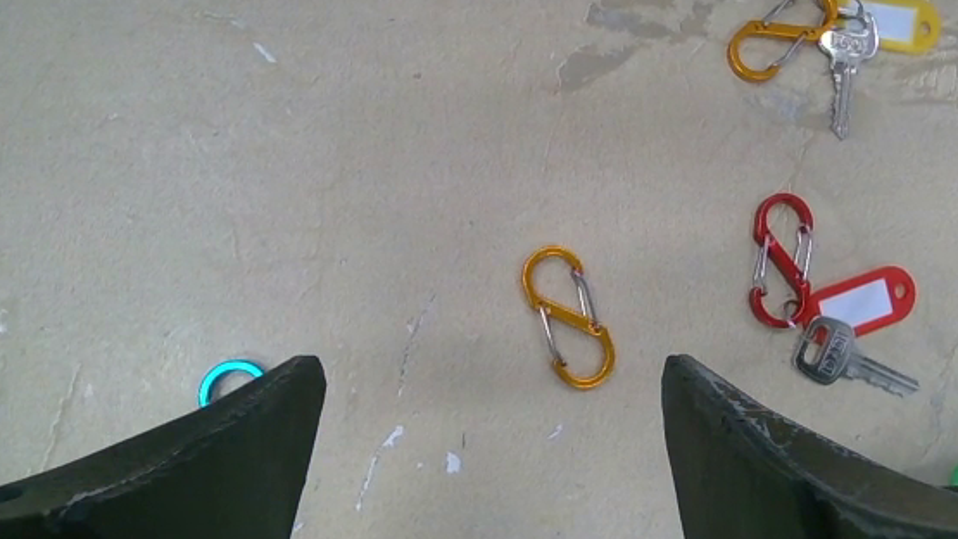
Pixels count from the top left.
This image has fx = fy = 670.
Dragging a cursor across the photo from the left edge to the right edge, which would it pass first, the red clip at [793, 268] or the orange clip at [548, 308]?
The orange clip.

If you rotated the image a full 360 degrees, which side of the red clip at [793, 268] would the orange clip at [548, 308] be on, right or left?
Left.

